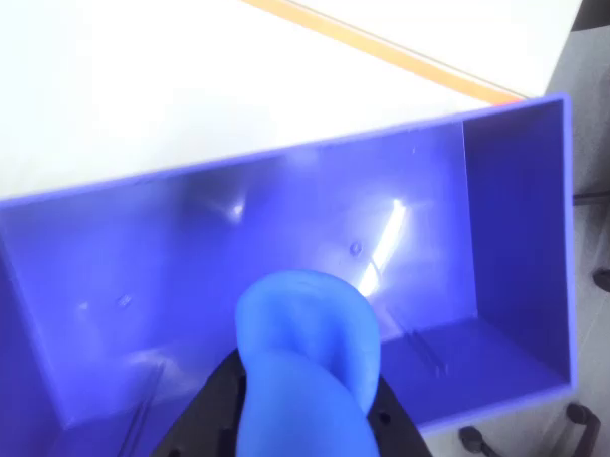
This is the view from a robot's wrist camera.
The actual distance between pixel <514, 59> and pixel <175, 95> is close to 22.5 centimetres.
The actual distance between pixel <595, 157> and pixel <232, 63> is close to 114.2 centimetres.
The actual distance between pixel <212, 245> and pixel <113, 217> is close to 6.2 centimetres.
In this image, the depth of pixel <212, 245> is roughly 21.7 centimetres.
